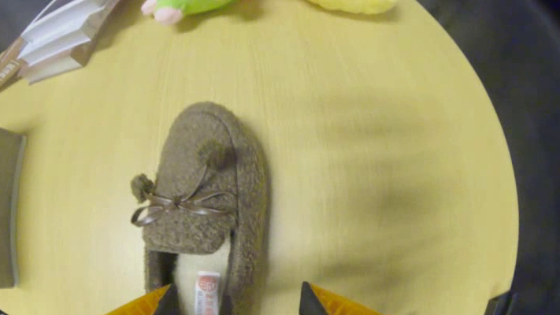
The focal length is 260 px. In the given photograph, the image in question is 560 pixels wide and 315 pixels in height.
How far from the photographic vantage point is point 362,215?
227 mm

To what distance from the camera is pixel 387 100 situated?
0.279 metres

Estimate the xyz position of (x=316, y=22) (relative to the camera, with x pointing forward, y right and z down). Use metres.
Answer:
(0.335, 0.061, -0.232)

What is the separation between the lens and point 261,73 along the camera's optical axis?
0.292 metres

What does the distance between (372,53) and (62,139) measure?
1.458 feet

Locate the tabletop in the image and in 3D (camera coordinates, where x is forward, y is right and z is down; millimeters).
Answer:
(361,135), at (260, 85, -28)

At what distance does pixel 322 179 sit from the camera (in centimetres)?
24.1

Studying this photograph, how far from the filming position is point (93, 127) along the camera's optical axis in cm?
27.1

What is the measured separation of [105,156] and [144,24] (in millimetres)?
288

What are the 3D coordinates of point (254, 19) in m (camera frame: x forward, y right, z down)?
(0.337, -0.029, -0.241)

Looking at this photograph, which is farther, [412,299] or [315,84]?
[315,84]

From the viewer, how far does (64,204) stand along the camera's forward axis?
0.760 feet

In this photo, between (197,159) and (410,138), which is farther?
(410,138)

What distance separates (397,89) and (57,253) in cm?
47.7

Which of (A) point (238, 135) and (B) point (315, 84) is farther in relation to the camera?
(B) point (315, 84)

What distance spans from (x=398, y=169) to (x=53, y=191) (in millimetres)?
414

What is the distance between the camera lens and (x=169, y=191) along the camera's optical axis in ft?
0.547

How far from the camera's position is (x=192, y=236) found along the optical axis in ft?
0.487
